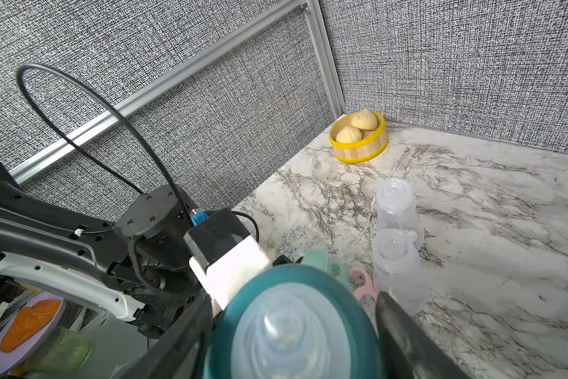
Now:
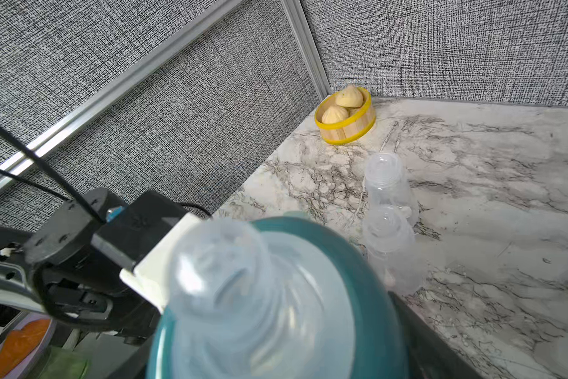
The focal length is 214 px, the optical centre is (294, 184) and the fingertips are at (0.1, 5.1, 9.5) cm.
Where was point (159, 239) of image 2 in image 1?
[227, 250]
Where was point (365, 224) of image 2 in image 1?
[374, 245]
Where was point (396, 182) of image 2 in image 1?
[406, 208]
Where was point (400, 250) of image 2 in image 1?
[405, 273]
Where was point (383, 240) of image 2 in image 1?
[390, 261]
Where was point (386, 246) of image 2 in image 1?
[393, 267]
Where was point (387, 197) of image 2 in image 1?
[395, 221]
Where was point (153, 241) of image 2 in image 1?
[223, 250]
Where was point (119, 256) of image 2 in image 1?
[199, 255]
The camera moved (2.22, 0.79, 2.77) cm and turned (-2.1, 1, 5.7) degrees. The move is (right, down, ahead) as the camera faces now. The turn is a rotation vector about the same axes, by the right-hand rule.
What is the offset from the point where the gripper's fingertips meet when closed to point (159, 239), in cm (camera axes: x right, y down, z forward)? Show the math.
Match in image 1: (227, 250)
Lens distortion: small
Without the rotation = (227, 250) rotated by (2.1, -1, -5.7) degrees = (230, 248)
Disparity in x = 230 - 159 = 71 px
Pixels from centre = 230 - 294 = -64 px
Depth = (focal length * move right - pixels from centre * move ahead) / disparity = (214 * 2.22 - (-64) * 2.77) / 71 = (475.08 - (-177.28)) / 71 = 652.36 / 71 = 9.2 cm
Right of the camera: about -5.8 cm
Down from the camera: about 2.2 cm
Offset = (right, down, depth) - fingertips = (-5.8, 2.2, 9.2) - (0.1, 5.1, 9.5) = (-5.9, -2.9, -0.3) cm
Would the fingertips close on that exact spot? no
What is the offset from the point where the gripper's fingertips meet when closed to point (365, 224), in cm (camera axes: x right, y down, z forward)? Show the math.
Match in image 1: (374, 245)
Lens distortion: small
Without the rotation = (374, 245) rotated by (2.1, -1, -5.7) degrees = (374, 228)
Disparity in x = 374 - 365 = 9 px, too small to triangulate
Depth: about 26.6 cm
Right of the camera: about 8.8 cm
Down from the camera: about 4.6 cm
Offset = (right, down, depth) - fingertips = (8.8, 4.6, 26.6) - (0.1, 5.1, 9.5) = (8.7, -0.5, 17.1) cm
Would the fingertips close on that exact spot? no
